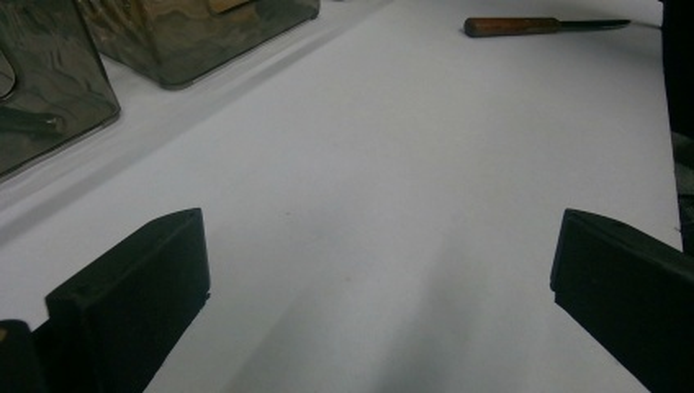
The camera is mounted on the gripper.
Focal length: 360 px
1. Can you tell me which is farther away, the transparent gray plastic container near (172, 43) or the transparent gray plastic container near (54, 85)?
transparent gray plastic container near (172, 43)
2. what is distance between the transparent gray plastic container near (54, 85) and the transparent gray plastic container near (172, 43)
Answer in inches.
2.3
